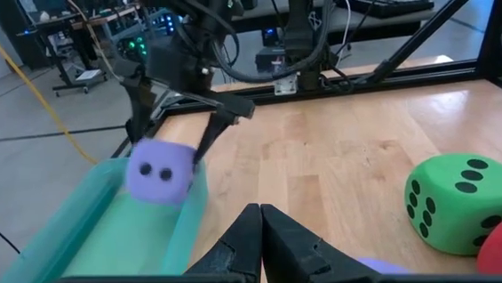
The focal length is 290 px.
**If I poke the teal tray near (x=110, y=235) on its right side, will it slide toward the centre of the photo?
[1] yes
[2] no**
[2] no

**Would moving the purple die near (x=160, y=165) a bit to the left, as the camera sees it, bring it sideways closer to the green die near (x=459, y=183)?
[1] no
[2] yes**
[1] no

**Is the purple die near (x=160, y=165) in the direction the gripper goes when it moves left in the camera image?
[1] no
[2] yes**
[2] yes

